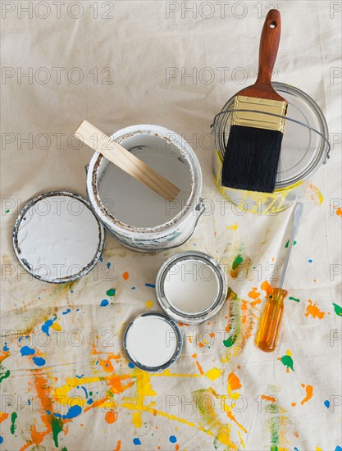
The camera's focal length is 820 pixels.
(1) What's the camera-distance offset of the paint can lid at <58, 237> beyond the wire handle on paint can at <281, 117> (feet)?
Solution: 0.6
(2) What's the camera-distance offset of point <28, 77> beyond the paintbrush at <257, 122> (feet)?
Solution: 0.7
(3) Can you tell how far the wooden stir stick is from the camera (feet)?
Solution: 4.1
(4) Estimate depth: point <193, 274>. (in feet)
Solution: 4.4
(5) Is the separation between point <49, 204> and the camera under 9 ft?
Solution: Yes
